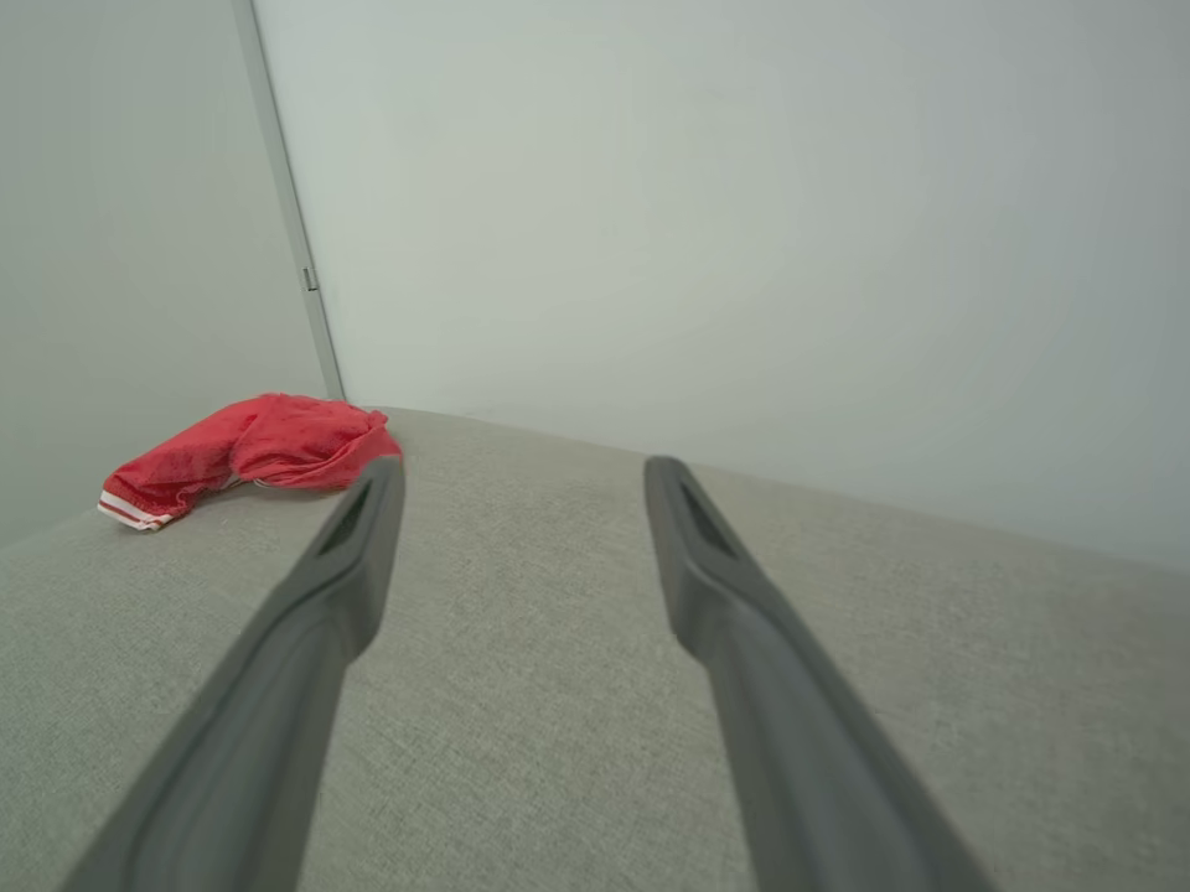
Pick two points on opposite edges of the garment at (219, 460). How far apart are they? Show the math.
Actual size ~ 22.0 cm
Opposite edges: (101, 486), (386, 424)
Size in pixels = sqrt((386 - 101)**2 + (486 - 424)**2) = 292 px
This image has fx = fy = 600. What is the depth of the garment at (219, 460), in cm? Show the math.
Depth = focal length * actual size / size in pixels = 600 * 22.0 / 292 = 45.2 cm
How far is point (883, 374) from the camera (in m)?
0.54
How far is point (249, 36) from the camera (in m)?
0.83
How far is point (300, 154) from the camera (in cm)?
90.2
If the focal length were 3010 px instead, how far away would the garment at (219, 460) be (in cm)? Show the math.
Depth = focal length * actual size / size in pixels = 3010 * 22.0 / 292 = 226.8 cm
